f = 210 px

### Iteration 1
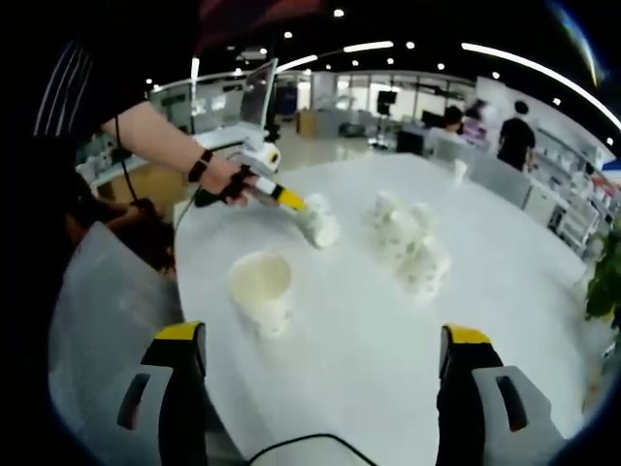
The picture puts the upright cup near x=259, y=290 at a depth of 20.7 cm.
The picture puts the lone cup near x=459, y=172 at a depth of 73.6 cm.
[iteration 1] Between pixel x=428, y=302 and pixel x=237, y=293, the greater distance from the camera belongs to pixel x=428, y=302.

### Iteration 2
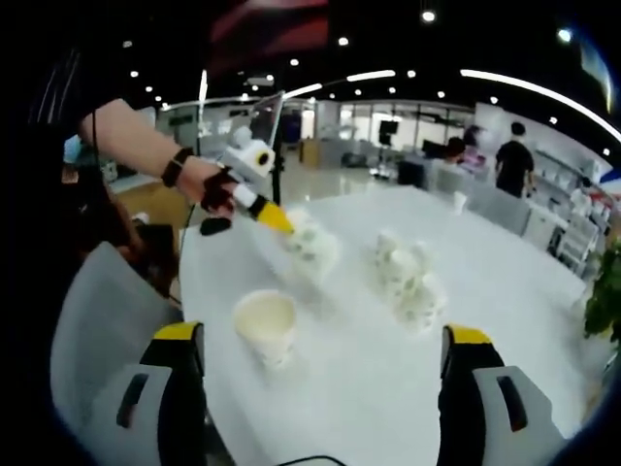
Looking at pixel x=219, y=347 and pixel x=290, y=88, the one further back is pixel x=290, y=88.
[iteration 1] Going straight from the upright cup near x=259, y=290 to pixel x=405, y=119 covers 566.1 cm.
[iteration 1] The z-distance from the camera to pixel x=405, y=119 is 439.8 cm.
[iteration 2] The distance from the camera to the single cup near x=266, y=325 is 20.8 cm.
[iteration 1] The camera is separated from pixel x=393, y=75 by 407.3 cm.
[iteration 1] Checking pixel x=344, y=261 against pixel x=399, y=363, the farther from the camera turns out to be pixel x=344, y=261.
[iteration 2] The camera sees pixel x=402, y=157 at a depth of 444.5 cm.
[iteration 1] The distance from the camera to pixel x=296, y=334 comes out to 23.6 cm.
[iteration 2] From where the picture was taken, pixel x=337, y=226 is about 60.2 cm away.
